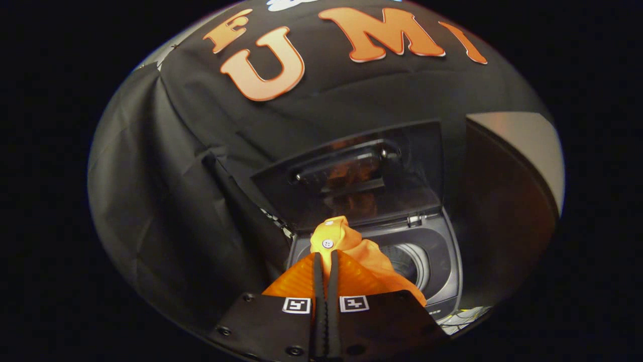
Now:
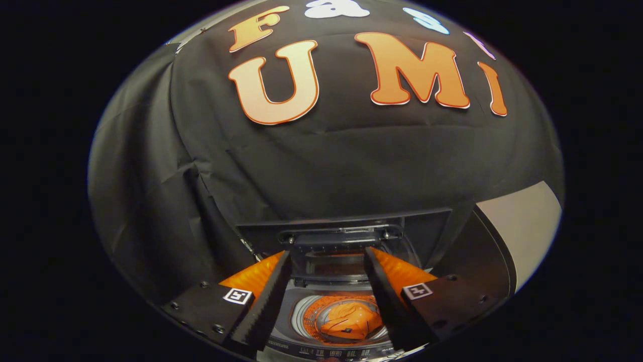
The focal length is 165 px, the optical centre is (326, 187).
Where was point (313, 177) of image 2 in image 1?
[320, 136]
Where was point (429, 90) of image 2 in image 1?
[401, 44]
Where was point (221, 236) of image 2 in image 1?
[248, 213]
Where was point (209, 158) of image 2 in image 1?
[222, 142]
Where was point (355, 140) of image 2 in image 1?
[349, 95]
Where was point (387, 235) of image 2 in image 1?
[384, 153]
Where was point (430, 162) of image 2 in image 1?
[426, 105]
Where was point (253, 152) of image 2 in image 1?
[261, 127]
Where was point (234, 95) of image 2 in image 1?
[231, 84]
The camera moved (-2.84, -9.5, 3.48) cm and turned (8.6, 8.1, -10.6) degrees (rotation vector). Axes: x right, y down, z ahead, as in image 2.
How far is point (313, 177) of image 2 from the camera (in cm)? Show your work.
Match in image 1: (320, 136)
Lens distortion: too large to triangulate
Depth by eye ~ 58.1 cm
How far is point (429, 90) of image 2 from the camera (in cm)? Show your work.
Match in image 1: (401, 44)
Lens distortion: too large to triangulate
Depth by eye ~ 34.6 cm
